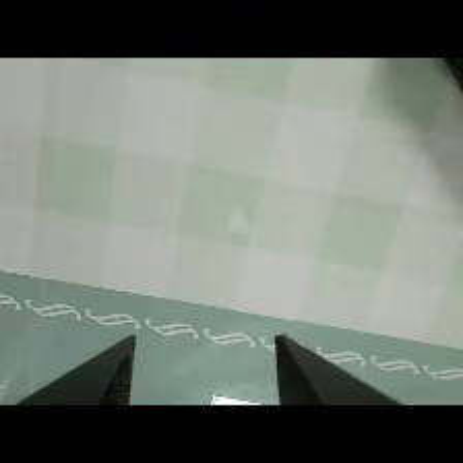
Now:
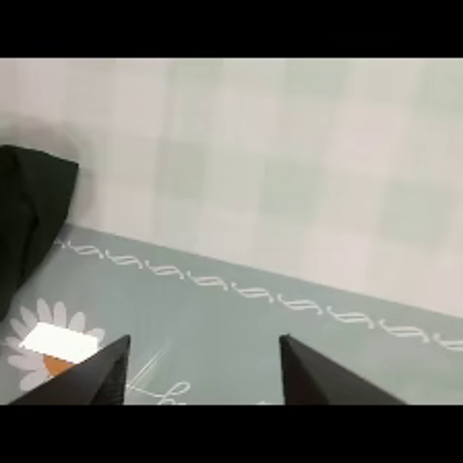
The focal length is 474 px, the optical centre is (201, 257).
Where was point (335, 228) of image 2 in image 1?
[272, 249]
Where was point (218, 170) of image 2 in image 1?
[126, 180]
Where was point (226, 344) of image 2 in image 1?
[138, 392]
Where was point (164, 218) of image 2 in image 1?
[50, 242]
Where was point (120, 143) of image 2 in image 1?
out of view
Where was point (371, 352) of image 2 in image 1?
hidden
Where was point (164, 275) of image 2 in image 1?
[52, 317]
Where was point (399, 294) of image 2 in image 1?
[339, 318]
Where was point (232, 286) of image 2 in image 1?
[146, 323]
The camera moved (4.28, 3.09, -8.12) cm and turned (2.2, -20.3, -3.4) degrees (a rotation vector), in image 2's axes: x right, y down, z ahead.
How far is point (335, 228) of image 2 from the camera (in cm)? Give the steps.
Match in image 1: (272, 249)
Lens distortion: small
Corrected for the turn = (272, 249) rotated by (-2.2, 20.3, 3.4) degrees = (462, 278)
Shift in x = 462 − 335 = 127 px
Pixels from centre = 462 − 201 = 261 px
Depth = (focal length × move right − pixels from centre × move ahead) / shift = (474 × 4.28 − 261 × (-8.12)) / 127 = (2028.72 − (-2119.32)) / 127 = 4148.04 / 127 = 32.7 cm
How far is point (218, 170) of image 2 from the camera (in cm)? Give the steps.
Match in image 1: (126, 180)
Lens distortion: small
Corrected for the turn = (126, 180) rotated by (-2.2, 20.3, 3.4) degrees = (300, 199)
Shift in x = 300 − 218 = 82 px
Pixels from centre = 300 − 201 = 99 px
Depth = (focal length × move right − pixels from centre × move ahead) / shift = (474 × 4.28 − 99 × (-8.12)) / 82 = (2028.72 − (-803.88)) / 82 = 2832.6 / 82 = 34.5 cm
